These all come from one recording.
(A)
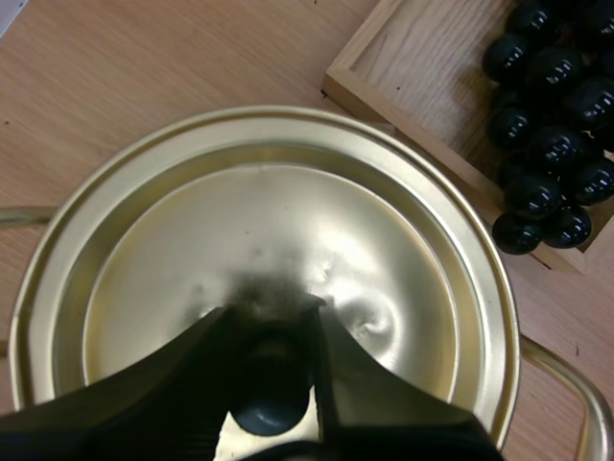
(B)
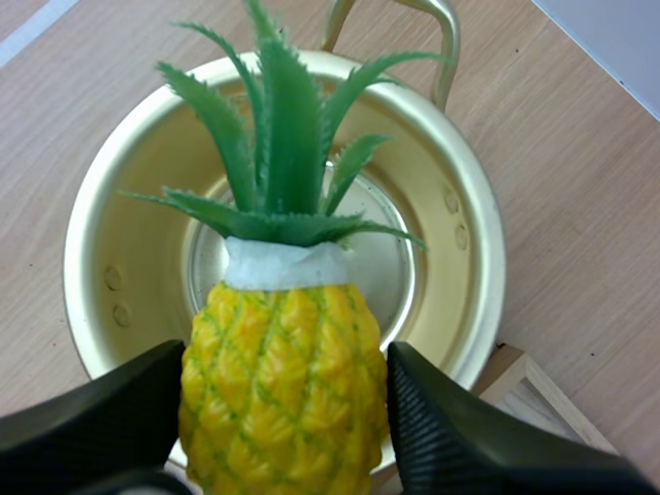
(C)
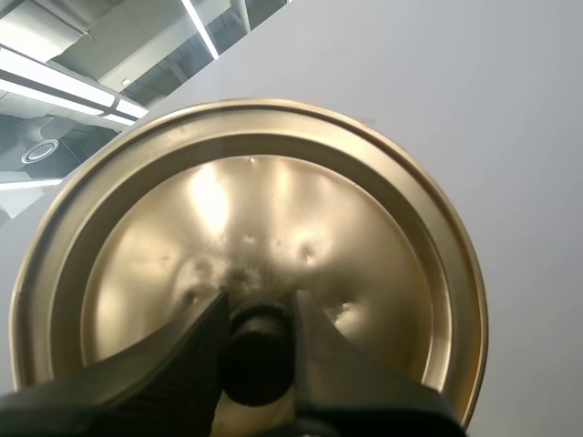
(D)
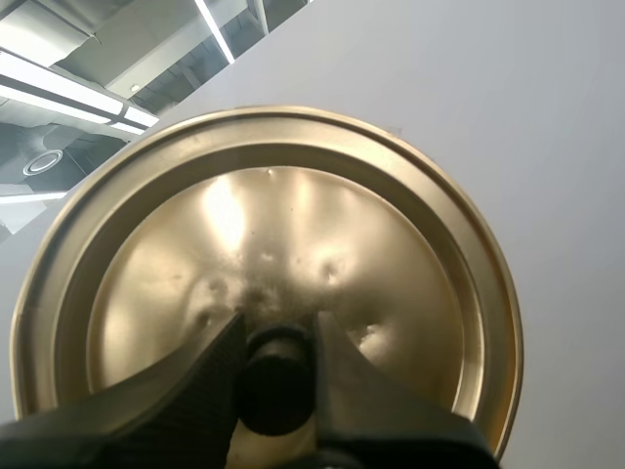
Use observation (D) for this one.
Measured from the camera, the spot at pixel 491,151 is 13.4 inches away.
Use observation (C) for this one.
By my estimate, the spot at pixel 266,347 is 4.4 inches from the camera.
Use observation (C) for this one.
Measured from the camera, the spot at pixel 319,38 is 13.3 inches away.
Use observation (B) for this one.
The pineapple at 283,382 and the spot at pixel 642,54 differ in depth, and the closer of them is the pineapple at 283,382.
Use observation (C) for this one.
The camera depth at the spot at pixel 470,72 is 13.6 inches.
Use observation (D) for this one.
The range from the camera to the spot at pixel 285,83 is 13.1 inches.
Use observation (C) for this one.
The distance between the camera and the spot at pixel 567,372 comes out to 15.3 inches.
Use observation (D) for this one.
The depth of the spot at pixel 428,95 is 13.5 inches.
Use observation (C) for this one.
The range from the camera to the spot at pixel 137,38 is 72.5 inches.
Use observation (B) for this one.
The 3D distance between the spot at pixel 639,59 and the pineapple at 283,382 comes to 10.2 inches.
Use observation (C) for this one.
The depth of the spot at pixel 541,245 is 14.3 inches.
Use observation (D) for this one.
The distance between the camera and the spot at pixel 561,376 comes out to 13.7 inches.
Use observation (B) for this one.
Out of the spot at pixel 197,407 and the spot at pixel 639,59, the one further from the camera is the spot at pixel 639,59.
